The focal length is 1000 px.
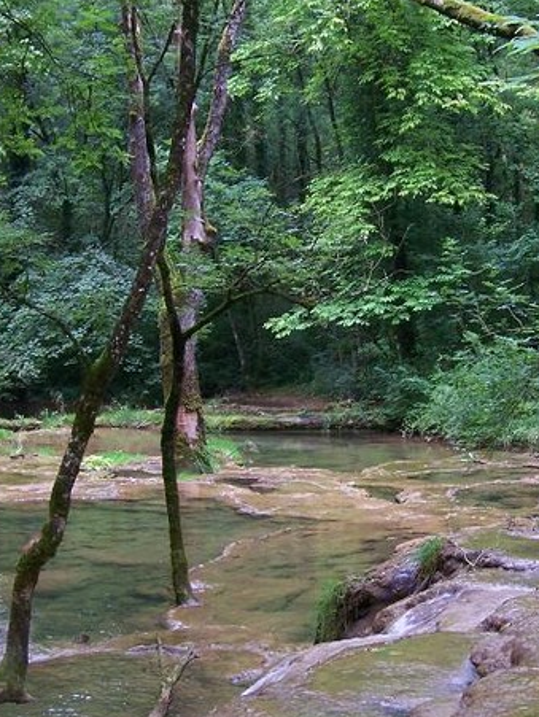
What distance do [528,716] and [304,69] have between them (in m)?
35.7

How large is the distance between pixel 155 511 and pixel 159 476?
169 inches

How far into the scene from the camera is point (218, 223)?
15837mm

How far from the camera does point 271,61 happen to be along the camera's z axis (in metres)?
30.4

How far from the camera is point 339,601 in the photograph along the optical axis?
10331 mm

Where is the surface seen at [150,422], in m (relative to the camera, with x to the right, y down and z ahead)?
(-3.57, 1.92, 30.20)

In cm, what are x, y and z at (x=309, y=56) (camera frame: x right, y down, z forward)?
(133, -991, 3421)

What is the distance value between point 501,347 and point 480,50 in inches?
998

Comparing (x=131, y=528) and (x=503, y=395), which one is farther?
(x=131, y=528)

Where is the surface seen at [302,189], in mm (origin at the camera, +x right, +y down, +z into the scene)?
(1447, -7155, 43803)

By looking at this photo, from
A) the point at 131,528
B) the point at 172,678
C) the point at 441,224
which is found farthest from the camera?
the point at 441,224

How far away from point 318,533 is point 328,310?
491 centimetres

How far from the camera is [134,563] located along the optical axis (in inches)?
545

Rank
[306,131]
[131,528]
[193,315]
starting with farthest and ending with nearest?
[306,131] → [193,315] → [131,528]

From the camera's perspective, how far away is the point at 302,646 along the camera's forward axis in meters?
9.89

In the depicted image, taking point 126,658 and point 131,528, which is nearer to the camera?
point 126,658

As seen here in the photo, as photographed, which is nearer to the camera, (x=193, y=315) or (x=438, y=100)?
(x=193, y=315)

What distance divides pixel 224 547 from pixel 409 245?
20.7 m

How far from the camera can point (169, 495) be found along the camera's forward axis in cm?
1089

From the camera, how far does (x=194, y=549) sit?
47.4 feet

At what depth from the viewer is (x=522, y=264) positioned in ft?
105

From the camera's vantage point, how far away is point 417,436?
29.4m

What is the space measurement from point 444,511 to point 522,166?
955 inches
